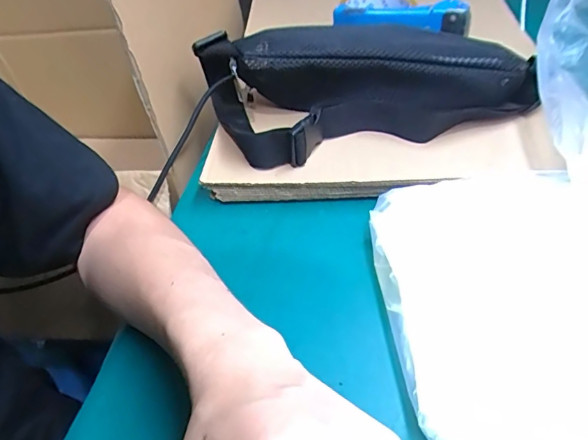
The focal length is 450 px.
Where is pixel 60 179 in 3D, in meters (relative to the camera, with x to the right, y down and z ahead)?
(-0.157, -0.027, 0.303)

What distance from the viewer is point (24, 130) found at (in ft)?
0.971

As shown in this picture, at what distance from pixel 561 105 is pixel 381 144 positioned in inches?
6.22

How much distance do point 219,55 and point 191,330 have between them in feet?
0.986

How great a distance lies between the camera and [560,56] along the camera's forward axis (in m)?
0.438

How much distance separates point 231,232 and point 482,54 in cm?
29.8

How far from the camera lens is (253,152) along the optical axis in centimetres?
43.6

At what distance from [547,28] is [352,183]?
0.853ft

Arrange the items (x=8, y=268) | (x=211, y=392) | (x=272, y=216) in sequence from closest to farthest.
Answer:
(x=211, y=392) < (x=8, y=268) < (x=272, y=216)

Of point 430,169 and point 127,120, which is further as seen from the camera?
point 127,120

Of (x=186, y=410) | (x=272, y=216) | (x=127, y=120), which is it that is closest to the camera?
(x=186, y=410)

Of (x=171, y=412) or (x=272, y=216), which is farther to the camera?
(x=272, y=216)

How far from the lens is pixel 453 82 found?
43.8 cm

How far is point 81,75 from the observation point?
854 mm

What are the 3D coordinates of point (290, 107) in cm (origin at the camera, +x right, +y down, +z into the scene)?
(-0.4, -12.0, 47.9)

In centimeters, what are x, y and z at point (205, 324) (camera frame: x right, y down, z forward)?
(-4.6, 5.5, 23.7)

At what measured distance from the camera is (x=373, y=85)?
0.439 meters

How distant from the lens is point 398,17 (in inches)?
20.16

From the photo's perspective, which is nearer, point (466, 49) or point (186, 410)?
point (186, 410)

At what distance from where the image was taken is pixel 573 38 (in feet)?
1.463

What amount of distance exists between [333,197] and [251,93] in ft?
0.515

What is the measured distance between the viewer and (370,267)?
0.355 m

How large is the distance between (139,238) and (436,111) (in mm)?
293
